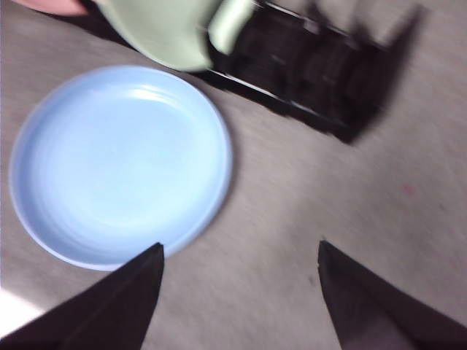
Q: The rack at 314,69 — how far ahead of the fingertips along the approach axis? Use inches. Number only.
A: 10.4
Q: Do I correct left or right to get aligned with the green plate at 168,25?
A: left
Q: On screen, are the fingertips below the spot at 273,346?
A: no
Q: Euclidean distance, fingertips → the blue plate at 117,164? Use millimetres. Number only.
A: 245
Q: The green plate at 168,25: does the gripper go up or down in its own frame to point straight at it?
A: up
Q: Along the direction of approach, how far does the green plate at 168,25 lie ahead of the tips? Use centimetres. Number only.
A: 24.8
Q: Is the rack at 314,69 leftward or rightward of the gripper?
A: right
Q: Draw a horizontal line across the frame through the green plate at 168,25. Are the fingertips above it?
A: no
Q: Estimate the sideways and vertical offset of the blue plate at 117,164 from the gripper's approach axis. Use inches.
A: left 4.8, down 1.5
